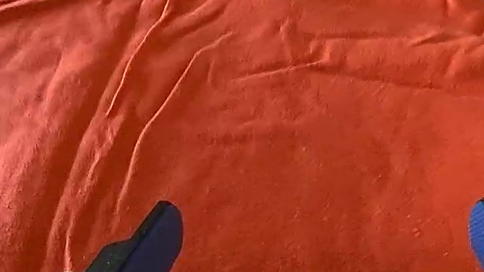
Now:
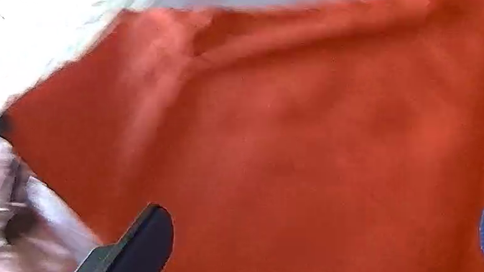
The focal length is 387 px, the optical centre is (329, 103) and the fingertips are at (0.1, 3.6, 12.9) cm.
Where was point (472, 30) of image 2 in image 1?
out of view
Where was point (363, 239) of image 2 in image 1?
[5, 144]
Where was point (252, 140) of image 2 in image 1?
out of view
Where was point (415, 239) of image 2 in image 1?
[37, 138]
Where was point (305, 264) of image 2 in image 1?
out of view
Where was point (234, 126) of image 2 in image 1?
out of view
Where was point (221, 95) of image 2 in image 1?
out of view
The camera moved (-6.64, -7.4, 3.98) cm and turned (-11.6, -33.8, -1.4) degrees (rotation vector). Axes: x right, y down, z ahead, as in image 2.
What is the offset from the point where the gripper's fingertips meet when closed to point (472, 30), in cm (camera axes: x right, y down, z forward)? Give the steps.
Same point in image 1: out of view, so can't triangulate
Estimated depth ≈ 18.5 cm
Right of the camera ≈ 7.3 cm
Down from the camera ≈ -3.7 cm
Offset = (right, down, depth) - fingertips = (7.3, -3.7, 18.5) - (0.1, 3.6, 12.9) = (7.2, -7.3, 5.6) cm
Between the fingers? no
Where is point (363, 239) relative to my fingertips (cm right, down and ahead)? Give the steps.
Same point in image 1: (5, 144)
Lens distortion: large, but it mostly cancels out here
Corrected for the turn = (5, 144) rotated by (11.6, 33.8, 1.4) degrees = (288, 59)
Shift in y = 59 - 239 = -180 px
Pixels from centre = 59 - 103 = -44 px
Depth = (focal length * move down - pixels from centre * move ahead) / shift = (387 * (-7.4) - (-44) * 3.98) / (-180) = (-2863.8 - (-175.12)) / (-180) = -2688.68 / (-180) = 14.9 cm
Right of the camera ≈ 1.4 cm
Down from the camera ≈ 5.5 cm
Offset = (right, down, depth) - fingertips = (1.4, 5.5, 14.9) - (0.1, 3.6, 12.9) = (1.3, 1.9, 2.0) cm
Between the fingers? no
